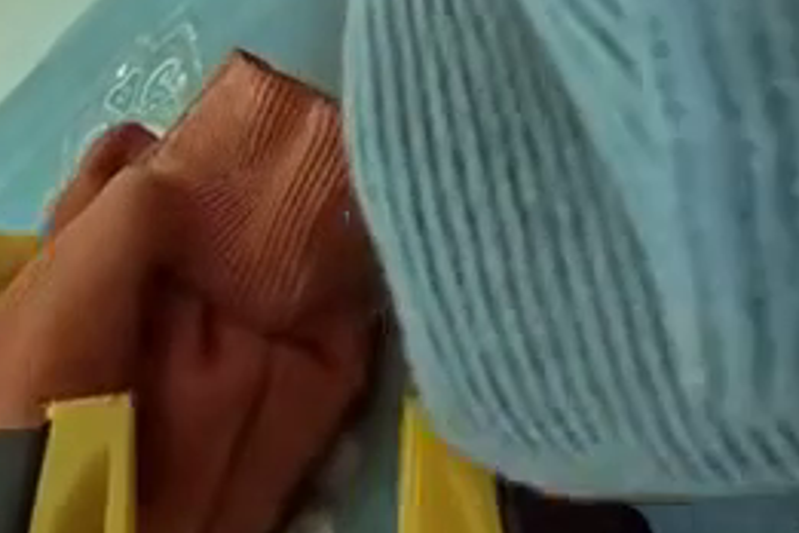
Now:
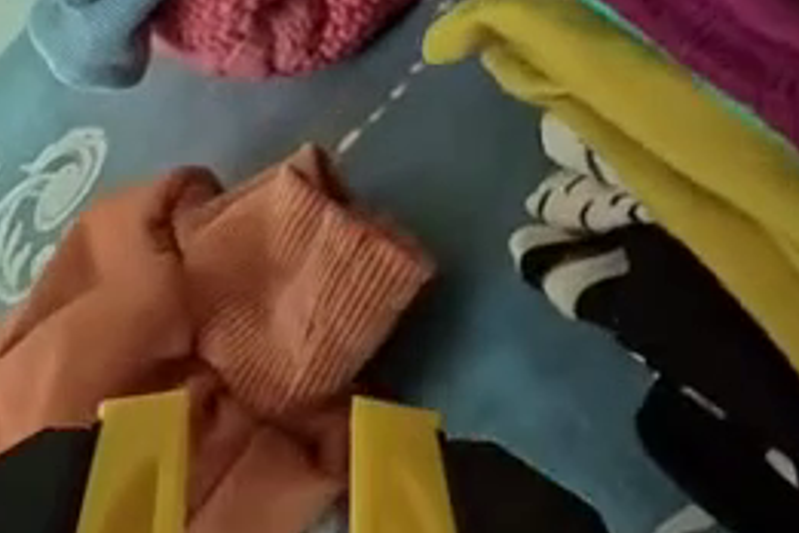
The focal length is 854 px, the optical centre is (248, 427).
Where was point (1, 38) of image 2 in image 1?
out of view
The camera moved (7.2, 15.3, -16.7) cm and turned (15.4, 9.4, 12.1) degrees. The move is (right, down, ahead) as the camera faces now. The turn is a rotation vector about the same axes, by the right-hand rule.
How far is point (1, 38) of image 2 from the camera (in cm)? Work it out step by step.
Match in image 1: out of view, so can't triangulate
Depth ≈ 87.9 cm
